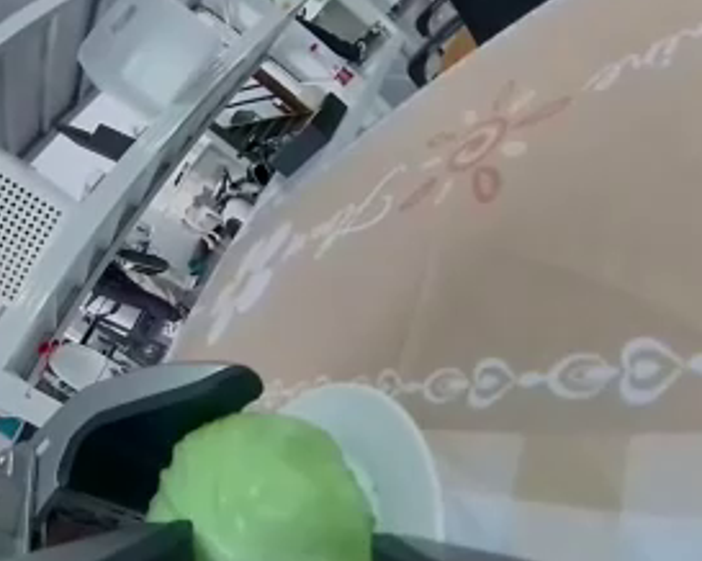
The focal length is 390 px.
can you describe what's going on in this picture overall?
a dark gripper is at a round green object that looks like a cabbage, with something white and round right behind it. they're over a beige tablecloth with white and pinkish patterns. the background is a cluttered indoor space with white furniture and equipment, seen at a tilt.
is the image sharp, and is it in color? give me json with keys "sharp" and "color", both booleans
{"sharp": false, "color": true}
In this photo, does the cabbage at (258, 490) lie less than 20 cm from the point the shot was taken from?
Yes
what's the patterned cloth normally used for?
it's normally used to cover and protect a table.
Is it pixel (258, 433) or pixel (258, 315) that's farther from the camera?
Pixel (258, 315)
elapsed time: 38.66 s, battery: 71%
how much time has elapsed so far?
38.66 s have elapsed.
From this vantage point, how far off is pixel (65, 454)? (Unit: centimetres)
12.1 cm
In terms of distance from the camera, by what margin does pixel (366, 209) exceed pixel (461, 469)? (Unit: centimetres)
18.7 cm
